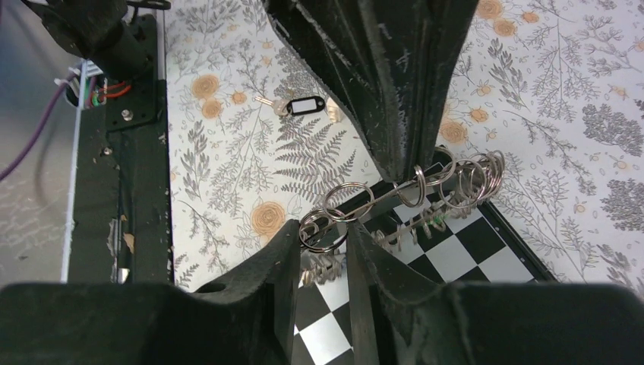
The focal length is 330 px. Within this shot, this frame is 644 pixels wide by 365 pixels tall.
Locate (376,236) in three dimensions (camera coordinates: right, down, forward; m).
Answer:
(0.052, 0.051, 0.333)

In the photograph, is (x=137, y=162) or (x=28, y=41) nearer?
(x=137, y=162)

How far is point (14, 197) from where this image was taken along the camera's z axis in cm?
41.7

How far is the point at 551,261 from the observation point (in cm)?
32.6

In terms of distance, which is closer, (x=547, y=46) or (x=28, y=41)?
(x=547, y=46)

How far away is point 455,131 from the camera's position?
387 mm

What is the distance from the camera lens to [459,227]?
327 millimetres

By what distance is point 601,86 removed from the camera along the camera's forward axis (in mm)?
389

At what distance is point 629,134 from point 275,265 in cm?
45.5

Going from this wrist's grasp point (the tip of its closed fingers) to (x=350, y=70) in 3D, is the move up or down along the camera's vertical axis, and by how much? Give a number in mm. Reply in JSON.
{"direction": "up", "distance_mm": 57}

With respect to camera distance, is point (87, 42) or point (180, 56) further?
point (180, 56)

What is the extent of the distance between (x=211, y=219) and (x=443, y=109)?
1.076 ft

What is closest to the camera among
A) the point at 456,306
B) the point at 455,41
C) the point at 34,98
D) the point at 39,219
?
the point at 456,306

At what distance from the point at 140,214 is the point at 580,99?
543 millimetres

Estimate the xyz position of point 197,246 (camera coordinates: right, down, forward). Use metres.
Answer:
(-0.144, 0.068, 0.370)

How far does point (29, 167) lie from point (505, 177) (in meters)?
0.60

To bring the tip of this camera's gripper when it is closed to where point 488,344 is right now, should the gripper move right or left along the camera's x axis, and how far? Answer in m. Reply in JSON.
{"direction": "right", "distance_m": 0.016}

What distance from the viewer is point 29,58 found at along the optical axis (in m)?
0.51

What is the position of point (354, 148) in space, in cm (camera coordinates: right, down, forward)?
(3.5, -4.5, 39.3)

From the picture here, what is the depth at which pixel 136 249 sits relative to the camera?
376 millimetres

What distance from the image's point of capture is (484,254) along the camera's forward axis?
315 mm

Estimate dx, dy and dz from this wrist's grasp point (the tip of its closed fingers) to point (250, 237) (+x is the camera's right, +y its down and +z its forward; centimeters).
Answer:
(-8.2, 3.9, 21.8)

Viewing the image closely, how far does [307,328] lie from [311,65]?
25.9cm

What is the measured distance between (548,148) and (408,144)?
1.126ft

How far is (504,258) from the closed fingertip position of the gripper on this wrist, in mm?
243

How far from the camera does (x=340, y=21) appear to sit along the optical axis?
0.10m

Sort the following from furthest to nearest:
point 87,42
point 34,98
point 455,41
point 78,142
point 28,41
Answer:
1. point 28,41
2. point 34,98
3. point 78,142
4. point 87,42
5. point 455,41
